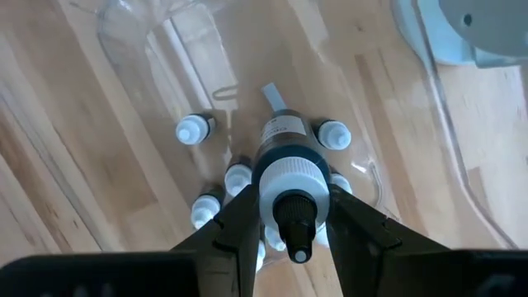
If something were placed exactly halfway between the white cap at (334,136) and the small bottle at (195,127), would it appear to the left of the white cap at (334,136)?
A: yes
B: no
A: yes
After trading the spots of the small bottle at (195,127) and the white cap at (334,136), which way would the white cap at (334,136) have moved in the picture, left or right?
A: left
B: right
A: left
